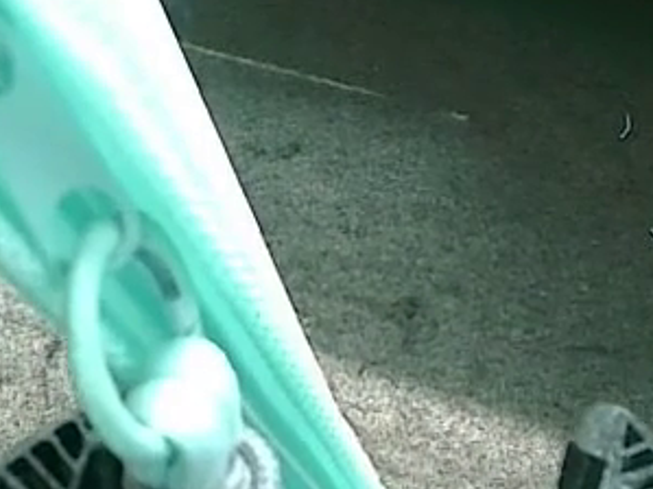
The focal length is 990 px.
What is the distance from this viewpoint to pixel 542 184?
313 mm

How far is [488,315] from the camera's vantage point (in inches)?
11.27

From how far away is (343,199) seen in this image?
0.307 m

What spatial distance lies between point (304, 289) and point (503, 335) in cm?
5.6

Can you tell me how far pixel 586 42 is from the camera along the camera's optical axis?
34.9 centimetres

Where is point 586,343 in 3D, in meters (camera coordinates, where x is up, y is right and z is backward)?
(-0.027, 0.069, -0.283)

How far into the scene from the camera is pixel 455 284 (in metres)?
0.291

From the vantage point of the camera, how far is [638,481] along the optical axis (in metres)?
0.113

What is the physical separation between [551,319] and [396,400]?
5.0 centimetres

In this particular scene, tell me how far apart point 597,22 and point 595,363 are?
132 mm

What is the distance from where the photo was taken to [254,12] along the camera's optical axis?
354 mm

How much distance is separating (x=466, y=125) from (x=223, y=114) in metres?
0.077

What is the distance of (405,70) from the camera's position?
13.35 inches

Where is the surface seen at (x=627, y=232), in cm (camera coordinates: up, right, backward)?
(0.3, 8.6, -30.4)
